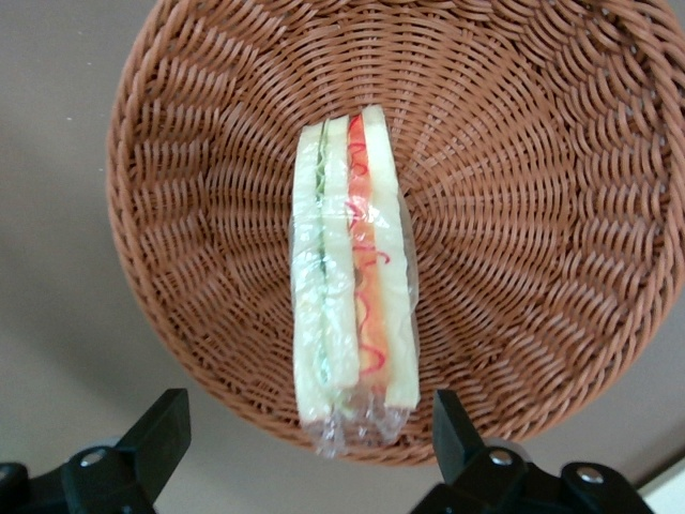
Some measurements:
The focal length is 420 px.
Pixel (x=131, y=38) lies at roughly 9.8 inches from the camera.
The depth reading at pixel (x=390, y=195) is 7.1 inches.
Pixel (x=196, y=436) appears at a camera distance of 13.0 inches.
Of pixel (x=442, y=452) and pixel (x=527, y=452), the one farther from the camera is pixel (x=527, y=452).
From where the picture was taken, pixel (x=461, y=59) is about 8.6 inches away.
